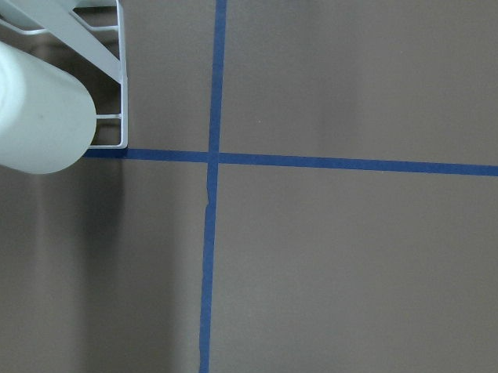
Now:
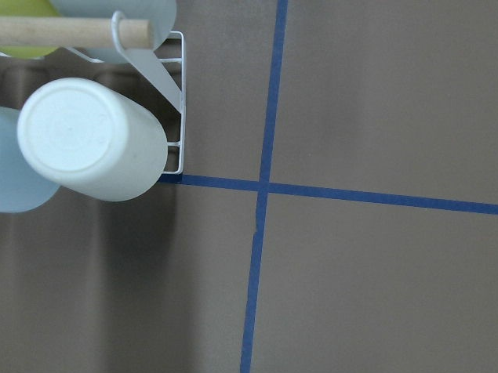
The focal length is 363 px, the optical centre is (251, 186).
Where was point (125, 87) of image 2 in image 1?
[63, 61]
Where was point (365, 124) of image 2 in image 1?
[316, 88]
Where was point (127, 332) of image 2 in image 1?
[80, 314]
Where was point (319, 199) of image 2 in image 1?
[272, 167]
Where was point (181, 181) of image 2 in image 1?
[127, 156]
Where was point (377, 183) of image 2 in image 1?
[331, 148]
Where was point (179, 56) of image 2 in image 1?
[116, 24]
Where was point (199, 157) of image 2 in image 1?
[144, 129]
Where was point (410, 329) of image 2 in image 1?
[372, 296]
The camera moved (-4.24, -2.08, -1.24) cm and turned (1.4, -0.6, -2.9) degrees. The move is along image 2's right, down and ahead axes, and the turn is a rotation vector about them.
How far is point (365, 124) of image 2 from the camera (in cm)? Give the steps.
Match in image 1: (316, 88)
Lens distortion: small
Corrected for the turn = (316, 88) rotated by (-1.4, 0.6, 2.9) degrees = (324, 101)
Parallax in x = 324 - 365 = -41 px
Pixels from centre = 324 - 251 = 73 px
Depth = (focal length · move right - pixels from centre · move ahead) / parallax = (363 · (-4.24) - 73 · (-1.24)) / (-41) = (-1539.12 - (-90.52)) / (-41) = -1448.6 / (-41) = 35.3 cm
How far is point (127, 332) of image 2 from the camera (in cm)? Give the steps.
Match in image 1: (80, 314)
Lens distortion: small
Corrected for the turn = (80, 314) rotated by (-1.4, 0.6, 2.9) degrees = (77, 315)
Parallax in x = 77 - 127 = -50 px
Pixels from centre = 77 - 251 = -174 px
Depth = (focal length · move right - pixels from centre · move ahead) / parallax = (363 · (-4.24) - (-174) · (-1.24)) / (-50) = (-1539.12 - 215.76) / (-50) = -1754.88 / (-50) = 35.1 cm
